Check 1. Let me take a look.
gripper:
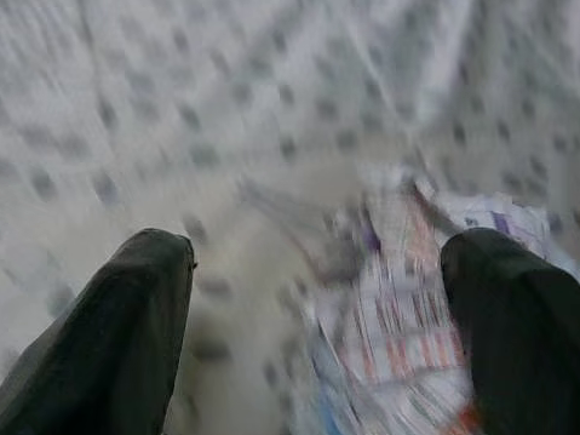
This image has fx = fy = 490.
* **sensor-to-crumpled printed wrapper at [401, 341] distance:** 0.104 metres.
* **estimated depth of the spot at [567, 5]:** 0.230 metres.
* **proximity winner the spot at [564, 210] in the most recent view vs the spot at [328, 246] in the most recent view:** The spot at [328, 246] in the most recent view.
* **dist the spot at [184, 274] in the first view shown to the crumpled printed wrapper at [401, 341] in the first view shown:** 0.047 metres.
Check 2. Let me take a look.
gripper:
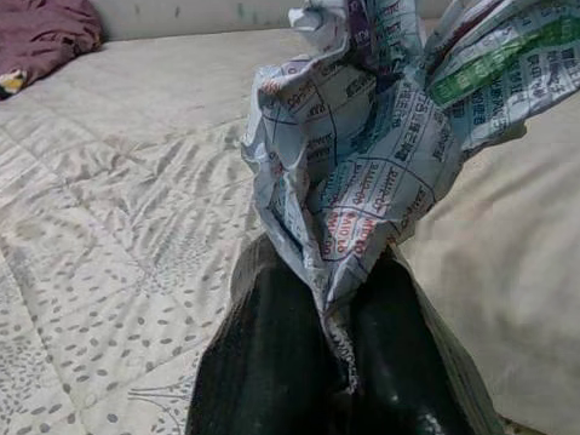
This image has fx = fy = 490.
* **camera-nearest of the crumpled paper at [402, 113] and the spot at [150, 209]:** The crumpled paper at [402, 113].
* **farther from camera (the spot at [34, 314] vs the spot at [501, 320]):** The spot at [34, 314].
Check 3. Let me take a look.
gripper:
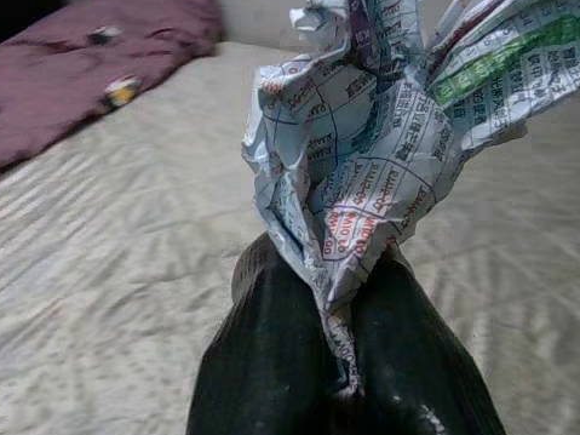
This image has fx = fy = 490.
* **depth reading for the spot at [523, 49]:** 0.076 metres.
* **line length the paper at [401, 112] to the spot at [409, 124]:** 0.003 metres.
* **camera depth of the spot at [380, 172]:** 0.076 metres.
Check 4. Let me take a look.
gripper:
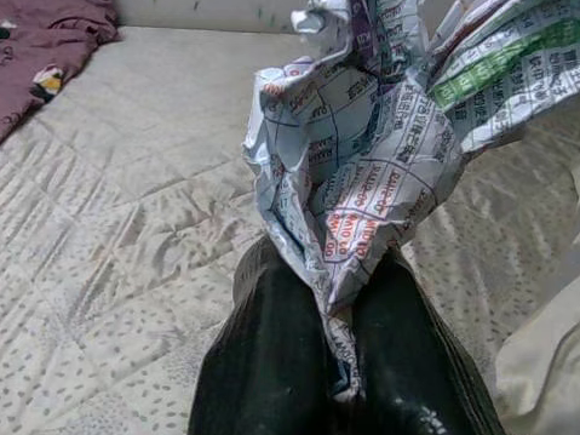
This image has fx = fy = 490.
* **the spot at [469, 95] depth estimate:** 0.078 metres.
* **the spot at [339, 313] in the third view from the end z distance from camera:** 0.064 metres.
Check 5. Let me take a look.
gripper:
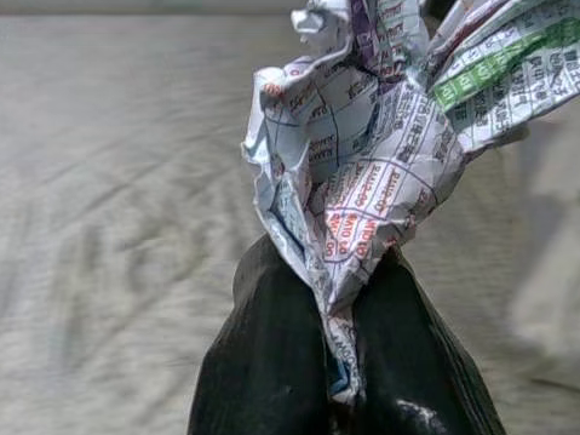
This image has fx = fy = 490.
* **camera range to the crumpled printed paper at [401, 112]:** 0.083 metres.
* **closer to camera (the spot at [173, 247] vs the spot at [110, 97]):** The spot at [173, 247].
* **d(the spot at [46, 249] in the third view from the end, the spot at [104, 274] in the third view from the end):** 0.104 metres.
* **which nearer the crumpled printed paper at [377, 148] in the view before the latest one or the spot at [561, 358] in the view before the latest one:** The crumpled printed paper at [377, 148] in the view before the latest one.
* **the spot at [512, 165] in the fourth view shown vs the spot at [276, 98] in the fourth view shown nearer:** The spot at [276, 98] in the fourth view shown.
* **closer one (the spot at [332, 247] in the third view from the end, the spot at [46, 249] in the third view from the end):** The spot at [332, 247] in the third view from the end.
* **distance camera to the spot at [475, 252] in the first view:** 0.087 metres.
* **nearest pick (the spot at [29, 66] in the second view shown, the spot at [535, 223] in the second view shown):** The spot at [535, 223] in the second view shown.
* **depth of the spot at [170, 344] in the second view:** 0.355 metres.
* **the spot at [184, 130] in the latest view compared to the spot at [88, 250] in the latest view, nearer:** The spot at [88, 250] in the latest view.
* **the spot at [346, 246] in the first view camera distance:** 0.126 metres.
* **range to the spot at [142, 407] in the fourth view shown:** 0.484 metres.
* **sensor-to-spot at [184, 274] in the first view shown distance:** 0.095 metres.
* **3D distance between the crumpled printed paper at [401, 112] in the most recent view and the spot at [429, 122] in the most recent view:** 0.005 metres.
